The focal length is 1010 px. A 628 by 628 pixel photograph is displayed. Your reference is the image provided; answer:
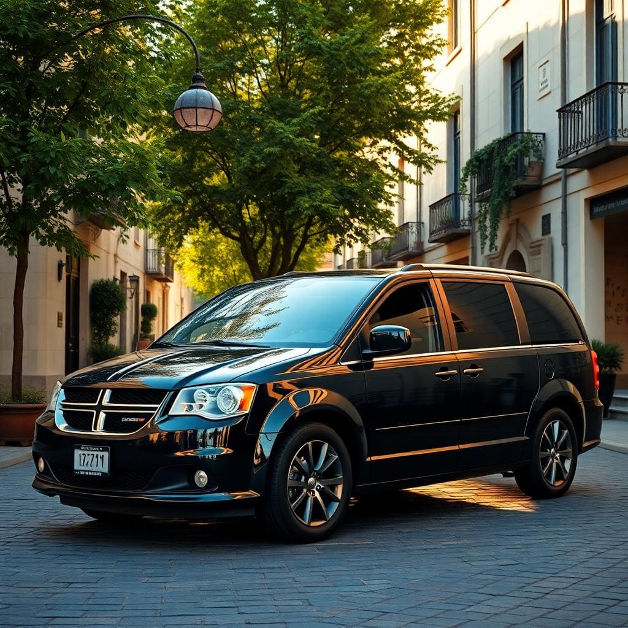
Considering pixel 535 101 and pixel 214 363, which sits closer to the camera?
pixel 214 363

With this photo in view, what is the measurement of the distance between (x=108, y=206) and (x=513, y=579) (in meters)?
9.33

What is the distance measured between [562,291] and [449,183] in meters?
22.6

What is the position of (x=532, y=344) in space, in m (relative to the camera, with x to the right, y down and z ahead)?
(1.82, 0.25, 8.35)

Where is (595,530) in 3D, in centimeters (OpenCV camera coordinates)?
(196, 150, 700)

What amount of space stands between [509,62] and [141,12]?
1454 cm

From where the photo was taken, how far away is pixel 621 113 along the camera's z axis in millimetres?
18312

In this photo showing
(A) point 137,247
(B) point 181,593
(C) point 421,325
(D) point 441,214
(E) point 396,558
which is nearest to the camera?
(B) point 181,593

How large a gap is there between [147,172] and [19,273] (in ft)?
7.98

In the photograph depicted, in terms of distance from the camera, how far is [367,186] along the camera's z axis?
79.7ft

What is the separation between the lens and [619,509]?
7965 millimetres

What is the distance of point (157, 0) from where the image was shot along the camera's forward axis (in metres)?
13.8

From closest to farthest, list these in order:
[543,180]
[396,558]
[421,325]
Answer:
1. [396,558]
2. [421,325]
3. [543,180]

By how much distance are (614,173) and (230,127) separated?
385 inches

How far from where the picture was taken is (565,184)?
71.2ft

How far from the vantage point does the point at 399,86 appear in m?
25.1

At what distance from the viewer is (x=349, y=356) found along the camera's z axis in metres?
6.77

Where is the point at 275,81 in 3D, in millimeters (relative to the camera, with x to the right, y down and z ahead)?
(-958, -5799, 25125)

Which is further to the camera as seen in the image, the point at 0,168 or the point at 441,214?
the point at 441,214

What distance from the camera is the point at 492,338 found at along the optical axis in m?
7.99

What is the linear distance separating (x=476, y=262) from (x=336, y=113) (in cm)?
630

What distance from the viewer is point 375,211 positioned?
24.6 metres

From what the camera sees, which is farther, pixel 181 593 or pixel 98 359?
pixel 98 359
